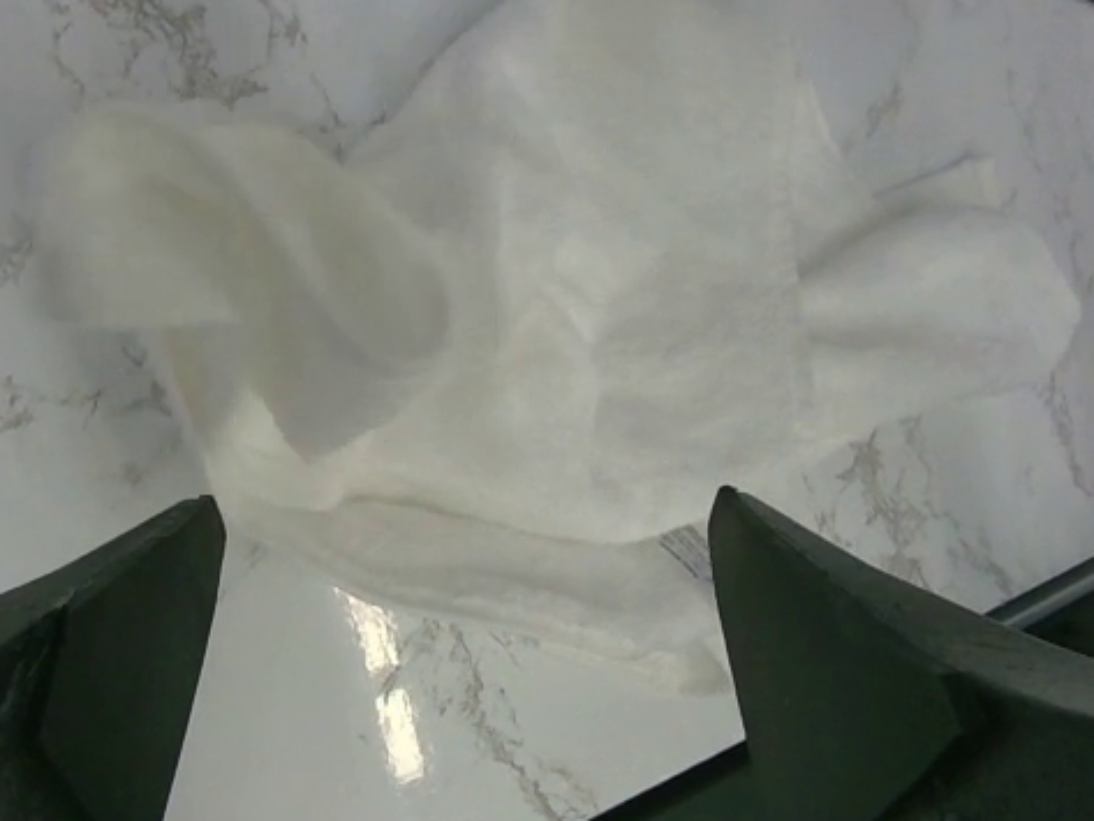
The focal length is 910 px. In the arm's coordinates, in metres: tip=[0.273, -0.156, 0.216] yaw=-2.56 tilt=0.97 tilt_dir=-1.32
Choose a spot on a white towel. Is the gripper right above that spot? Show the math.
White towel: at (600, 287)
Where the gripper would land: (227, 464)
Offset right in the image: about 0.153 m
Offset up in the image: about 0.072 m
Image right, in the arm's axes = (cos(yaw), sin(yaw)) = (cos(-2.56), sin(-2.56)) = (-0.836, -0.549)
Image up, in the arm's axes = (-sin(yaw), cos(yaw)) = (0.549, -0.836)
Move = offset right * image right + offset up * image up = 0.153 * (-0.836, -0.549) + 0.072 * (0.549, -0.836) = (-0.088, -0.144) m
New position = tip + move = (0.273, -0.156) + (-0.088, -0.144) = (0.185, -0.300) m
Distance to move = sqrt((-0.088)^2 + (-0.144)^2) = 0.169 m
Lined up (within 0.02 m)? 0.169 >= 0.02, so no
